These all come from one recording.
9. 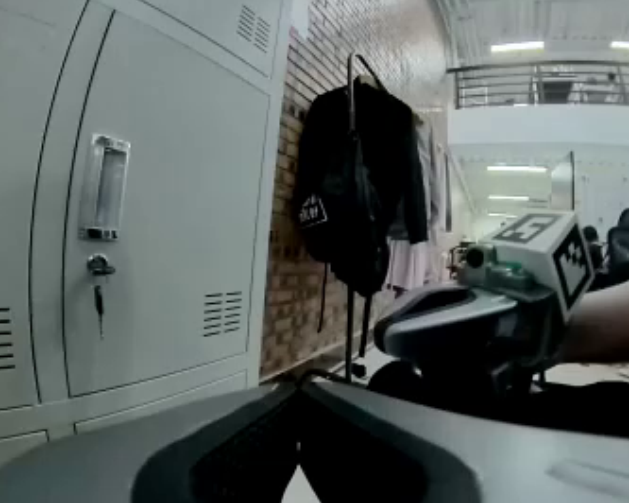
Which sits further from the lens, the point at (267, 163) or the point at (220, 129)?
the point at (267, 163)
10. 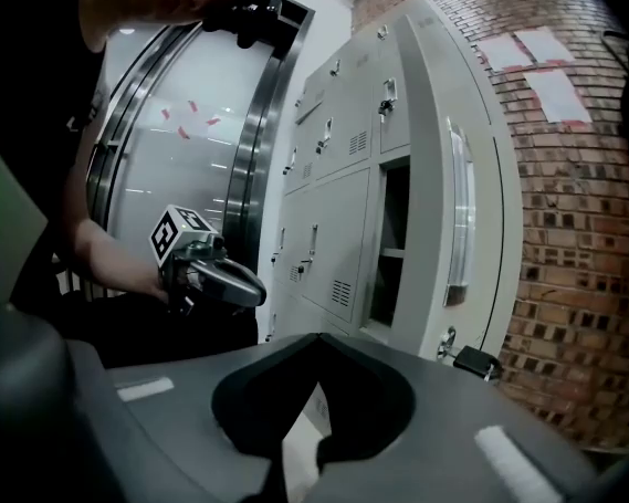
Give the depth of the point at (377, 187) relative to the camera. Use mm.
397 mm
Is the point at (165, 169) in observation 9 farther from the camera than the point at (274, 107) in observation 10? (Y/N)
N
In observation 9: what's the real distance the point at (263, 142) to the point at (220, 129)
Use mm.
91 mm
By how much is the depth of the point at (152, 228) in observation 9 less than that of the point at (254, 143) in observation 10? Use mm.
661 mm
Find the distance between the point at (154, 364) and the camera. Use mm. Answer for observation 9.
314 mm
